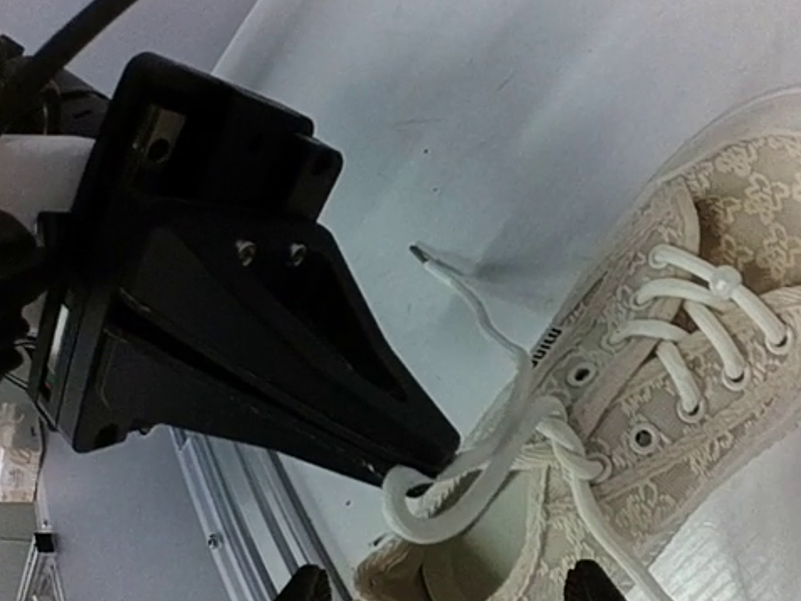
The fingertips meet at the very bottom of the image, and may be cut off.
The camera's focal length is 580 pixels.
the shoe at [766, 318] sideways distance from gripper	right 8.4 cm
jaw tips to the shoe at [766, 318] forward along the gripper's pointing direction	6.3 cm
